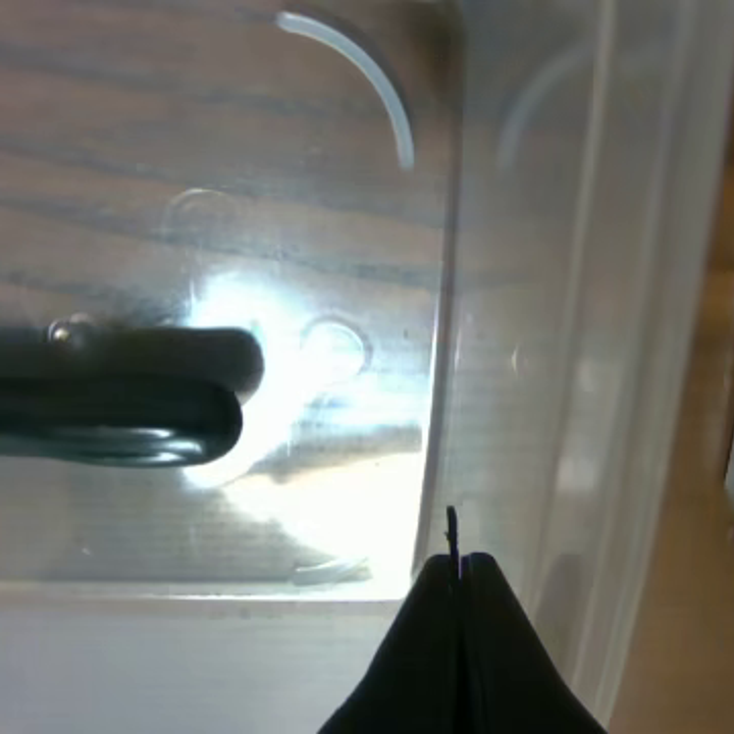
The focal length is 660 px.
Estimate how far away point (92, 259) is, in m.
0.150
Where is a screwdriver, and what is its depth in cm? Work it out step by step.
Location: (111, 421)
Opposite edges: (26, 380), (26, 455)
Size in pixels = 455 - 380 = 75 px
Physical size ≈ 1.8 cm
Distance = focal length × physical size / size in pixels = 660 × 1.8 / 75 = 15.8 cm
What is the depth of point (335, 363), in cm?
16.5
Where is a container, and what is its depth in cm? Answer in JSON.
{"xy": [107, 166], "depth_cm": 14.2}
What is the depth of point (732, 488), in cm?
19.0
